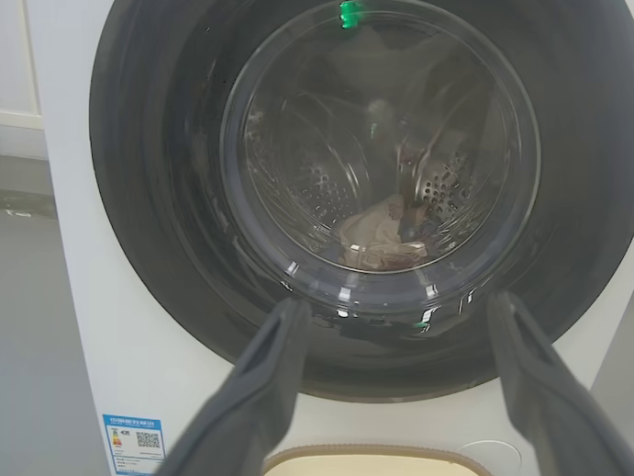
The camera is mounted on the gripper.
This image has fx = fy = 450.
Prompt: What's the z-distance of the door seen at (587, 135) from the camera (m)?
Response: Looks like 0.331 metres.

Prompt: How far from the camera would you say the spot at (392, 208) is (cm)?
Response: That's 45.3 centimetres.

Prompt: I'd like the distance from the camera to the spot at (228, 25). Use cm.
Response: 34.8 centimetres, roughly.

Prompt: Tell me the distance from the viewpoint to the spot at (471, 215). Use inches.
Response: It's 17.1 inches away.

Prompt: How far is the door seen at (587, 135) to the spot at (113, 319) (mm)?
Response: About 483 millimetres, straight-line.

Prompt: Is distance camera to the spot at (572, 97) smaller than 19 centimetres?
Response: No

